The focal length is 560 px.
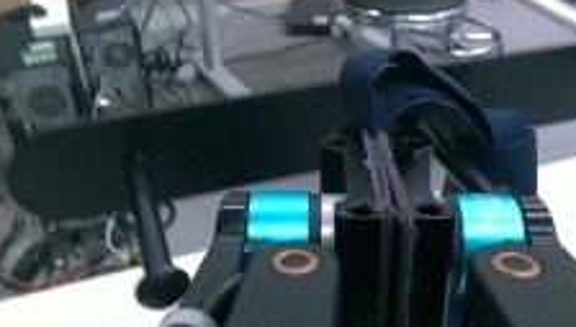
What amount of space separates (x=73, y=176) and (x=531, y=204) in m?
0.092

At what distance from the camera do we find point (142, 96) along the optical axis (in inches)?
63.15

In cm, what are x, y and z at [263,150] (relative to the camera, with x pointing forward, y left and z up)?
(13.1, 0.6, 0.3)

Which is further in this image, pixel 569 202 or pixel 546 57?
pixel 569 202

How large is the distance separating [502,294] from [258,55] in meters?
2.113

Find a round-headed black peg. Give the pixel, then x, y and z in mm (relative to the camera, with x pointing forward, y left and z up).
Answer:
(155, 251), at (83, 19, -13)

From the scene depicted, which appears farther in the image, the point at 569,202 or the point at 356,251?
the point at 569,202

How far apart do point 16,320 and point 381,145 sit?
0.322 m

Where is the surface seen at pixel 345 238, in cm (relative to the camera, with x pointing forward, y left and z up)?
(8.3, -0.9, -1.1)

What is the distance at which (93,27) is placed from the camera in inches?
57.25

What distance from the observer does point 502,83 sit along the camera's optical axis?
145mm

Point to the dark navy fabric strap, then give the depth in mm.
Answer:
(441, 104), 113 mm

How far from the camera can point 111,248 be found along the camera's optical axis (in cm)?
128.9

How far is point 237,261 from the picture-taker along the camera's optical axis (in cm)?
8.4

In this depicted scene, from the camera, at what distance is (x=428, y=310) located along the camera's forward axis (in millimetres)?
85

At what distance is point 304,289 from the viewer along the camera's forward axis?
6.8 cm

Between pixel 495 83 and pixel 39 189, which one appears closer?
pixel 39 189

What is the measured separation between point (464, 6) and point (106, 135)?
4.376ft

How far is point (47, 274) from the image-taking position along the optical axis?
1.249 m
